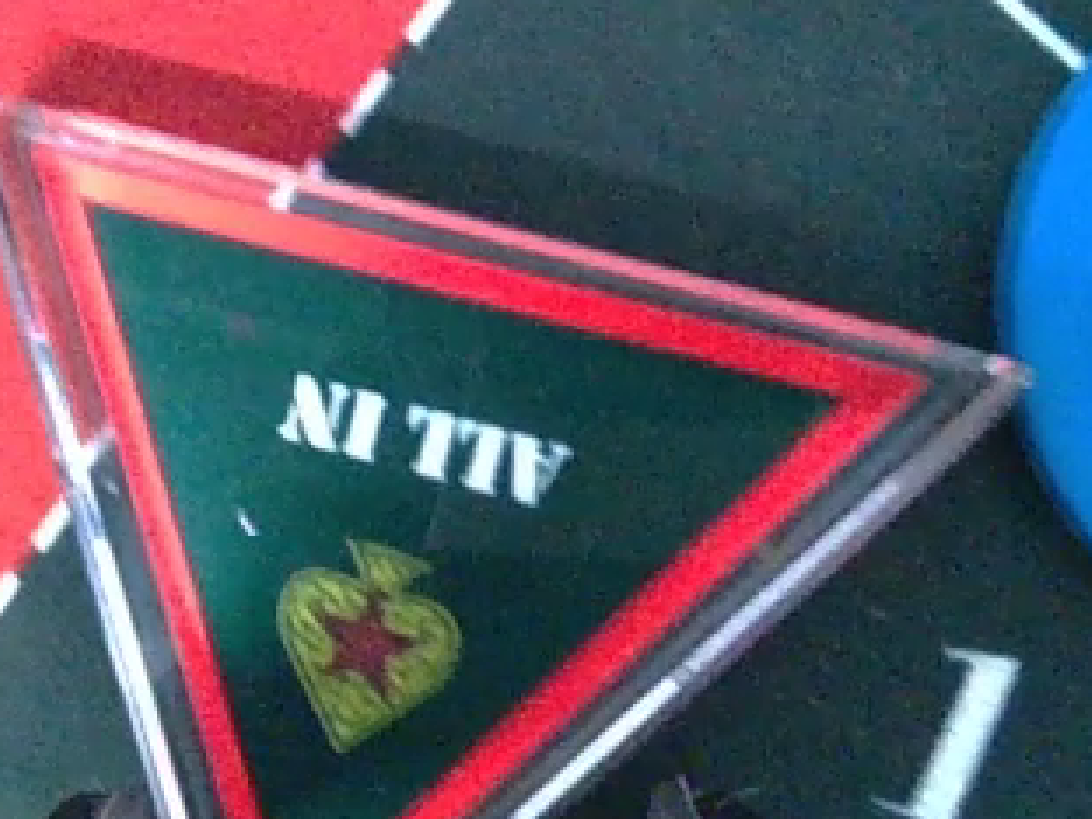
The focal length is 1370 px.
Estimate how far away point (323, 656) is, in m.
0.098
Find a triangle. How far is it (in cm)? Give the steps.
Location: (439, 495)
Edges: (99, 120), (641, 734)
Size in the image = sqrt((641 - 99)**2 + (734 - 120)**2) = 819 px
Real size ~ 5.7 cm
Distance from the camera = focal length * real size / size in the image = 1370 * 5.7 / 819 = 9.5 cm
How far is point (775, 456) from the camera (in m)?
0.091
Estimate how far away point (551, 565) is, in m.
0.095
